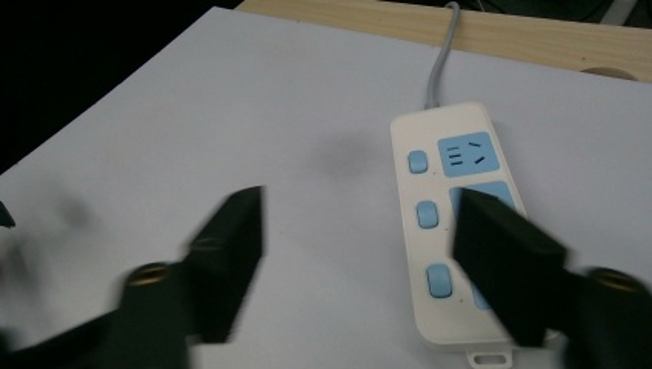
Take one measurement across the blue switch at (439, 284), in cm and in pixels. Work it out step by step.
Physical span ≈ 1.7 cm
Edges: (436, 265), (442, 297)
Span in pixels = √((442 - 436)² + (297 - 265)²) = 33 px
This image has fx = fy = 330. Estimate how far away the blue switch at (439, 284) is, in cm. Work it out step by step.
Distance from the camera = focal length · physical span / span in pixels = 330 · 1.7 / 33 = 17.0 cm
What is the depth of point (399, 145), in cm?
24.3
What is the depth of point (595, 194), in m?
0.21
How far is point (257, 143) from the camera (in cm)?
33.2
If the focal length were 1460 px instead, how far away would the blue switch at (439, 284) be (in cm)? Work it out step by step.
Distance from the camera = focal length · physical span / span in pixels = 1460 · 1.7 / 33 = 75.2 cm
